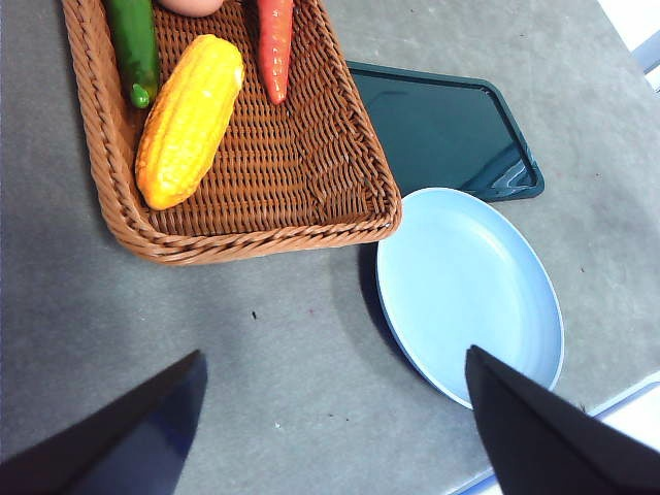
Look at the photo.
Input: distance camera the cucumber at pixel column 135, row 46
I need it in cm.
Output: 31.9 centimeters
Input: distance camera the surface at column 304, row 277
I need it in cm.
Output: 34.9 centimeters
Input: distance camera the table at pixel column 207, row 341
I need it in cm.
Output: 29.5 centimeters
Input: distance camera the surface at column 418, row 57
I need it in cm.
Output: 54.9 centimeters
